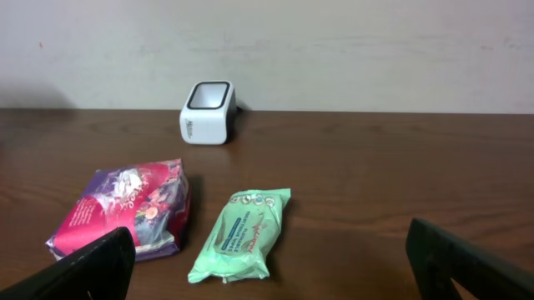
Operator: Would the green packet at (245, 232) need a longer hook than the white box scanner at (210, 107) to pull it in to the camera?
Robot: No
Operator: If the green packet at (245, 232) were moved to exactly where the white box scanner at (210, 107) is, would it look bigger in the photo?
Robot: No
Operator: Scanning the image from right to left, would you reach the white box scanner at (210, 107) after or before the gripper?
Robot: After
